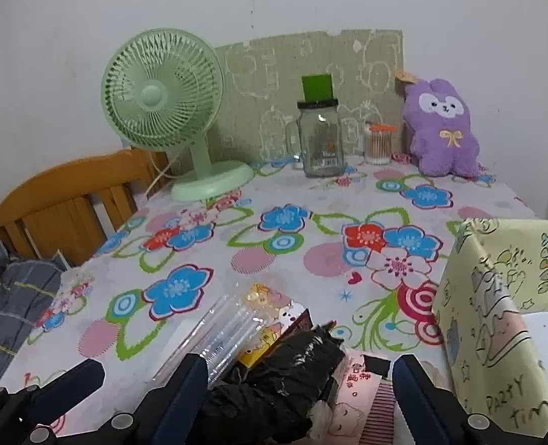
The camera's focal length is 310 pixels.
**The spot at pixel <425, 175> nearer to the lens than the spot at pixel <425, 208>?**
no

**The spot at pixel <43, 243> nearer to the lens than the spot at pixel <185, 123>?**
no

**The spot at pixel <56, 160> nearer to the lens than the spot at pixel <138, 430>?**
no

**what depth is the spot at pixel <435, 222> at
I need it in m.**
0.365 meters

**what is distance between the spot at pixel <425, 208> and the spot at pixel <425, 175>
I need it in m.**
0.141 meters

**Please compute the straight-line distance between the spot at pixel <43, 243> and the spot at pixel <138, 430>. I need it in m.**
1.157 meters

